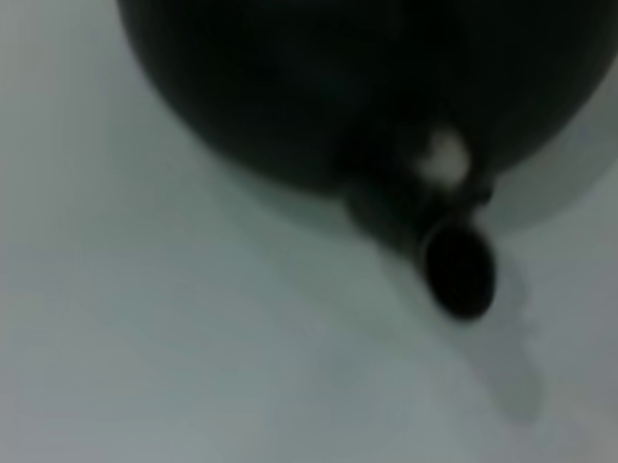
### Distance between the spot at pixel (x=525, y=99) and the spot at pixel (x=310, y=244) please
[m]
About 0.069 m.

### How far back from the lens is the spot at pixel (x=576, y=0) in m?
About 0.226 m.

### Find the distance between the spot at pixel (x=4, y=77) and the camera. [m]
About 0.279 m.

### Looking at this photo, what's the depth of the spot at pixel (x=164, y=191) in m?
About 0.270 m.

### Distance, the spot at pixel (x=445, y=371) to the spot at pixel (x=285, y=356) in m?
About 0.040 m.

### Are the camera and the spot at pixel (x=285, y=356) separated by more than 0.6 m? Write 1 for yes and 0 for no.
0

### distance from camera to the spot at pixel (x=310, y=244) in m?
About 0.267 m.

